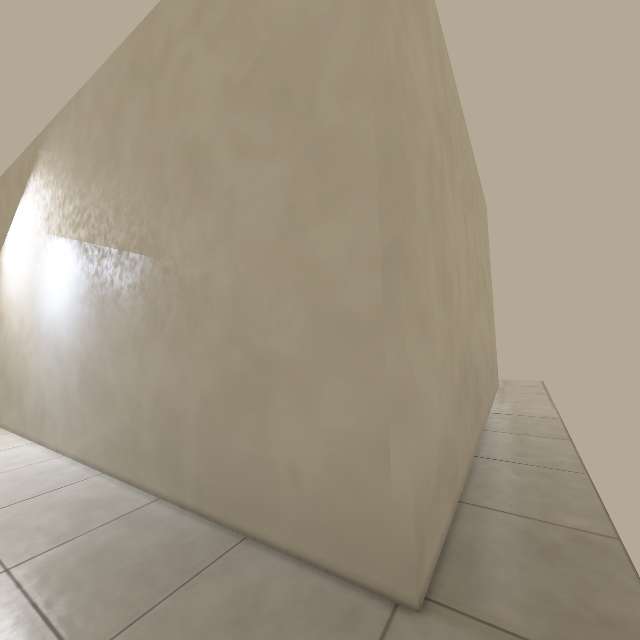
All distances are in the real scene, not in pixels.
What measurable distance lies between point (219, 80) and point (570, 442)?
9.622ft

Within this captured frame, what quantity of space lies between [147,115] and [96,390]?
5.384ft

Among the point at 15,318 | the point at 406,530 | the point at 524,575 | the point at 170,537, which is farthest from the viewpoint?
the point at 15,318

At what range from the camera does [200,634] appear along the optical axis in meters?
0.805

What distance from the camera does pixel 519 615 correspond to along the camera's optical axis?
82.7cm

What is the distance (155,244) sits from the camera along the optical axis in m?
1.612

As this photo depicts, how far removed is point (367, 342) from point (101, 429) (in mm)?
1838

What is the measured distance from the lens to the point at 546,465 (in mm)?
1737

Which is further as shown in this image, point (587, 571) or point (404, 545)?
point (587, 571)

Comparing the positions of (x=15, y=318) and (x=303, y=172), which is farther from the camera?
(x=15, y=318)

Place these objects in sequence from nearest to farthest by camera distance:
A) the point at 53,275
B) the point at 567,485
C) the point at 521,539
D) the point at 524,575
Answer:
the point at 524,575 → the point at 521,539 → the point at 567,485 → the point at 53,275

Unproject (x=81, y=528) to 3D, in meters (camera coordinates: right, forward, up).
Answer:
(-0.999, 1.293, -0.873)

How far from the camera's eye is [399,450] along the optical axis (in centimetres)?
88.5

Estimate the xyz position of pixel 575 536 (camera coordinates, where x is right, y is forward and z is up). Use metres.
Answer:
(0.938, 1.134, -0.795)

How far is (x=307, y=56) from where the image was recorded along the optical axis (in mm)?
1108

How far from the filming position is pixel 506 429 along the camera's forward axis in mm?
2401

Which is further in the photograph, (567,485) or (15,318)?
(15,318)

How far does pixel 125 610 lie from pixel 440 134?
2.261 metres

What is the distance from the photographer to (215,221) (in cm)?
135.6

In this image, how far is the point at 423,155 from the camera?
1.236 meters

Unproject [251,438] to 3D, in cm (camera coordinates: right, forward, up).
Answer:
(-26.6, 120.0, -46.0)

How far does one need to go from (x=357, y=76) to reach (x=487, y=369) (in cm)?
281.0

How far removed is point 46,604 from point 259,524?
63.8cm
